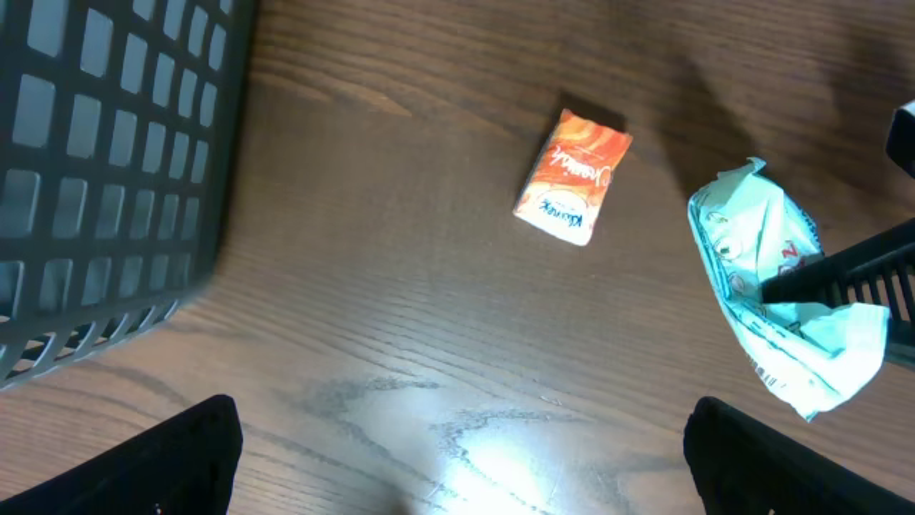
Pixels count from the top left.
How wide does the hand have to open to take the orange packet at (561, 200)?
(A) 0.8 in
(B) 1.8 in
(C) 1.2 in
B
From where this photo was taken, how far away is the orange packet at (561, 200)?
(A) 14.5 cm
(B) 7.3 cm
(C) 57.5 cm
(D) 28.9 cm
D
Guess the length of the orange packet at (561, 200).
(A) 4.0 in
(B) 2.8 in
B
